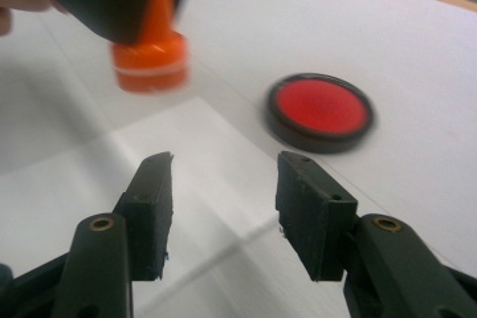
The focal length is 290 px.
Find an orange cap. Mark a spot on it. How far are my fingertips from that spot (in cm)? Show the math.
Where the fingertips would meet: at (222, 175), depth ≈ 11.2 cm
Orange cap: at (150, 61), depth ≈ 9.0 cm
Ahead = object depth - fingertip depth = 9.0 - 11.2 = -2.2 cm
Right of the fingertips ≈ -2.4 cm
Down from the fingertips ≈ -3.7 cm
Total distance = √(ahead² + right² + down²) = √((-2.2)² + (-2.4)² + (-3.7)²) = 4.9 cm
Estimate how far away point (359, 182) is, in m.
0.160
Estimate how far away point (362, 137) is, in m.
0.168
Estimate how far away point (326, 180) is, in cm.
7.9
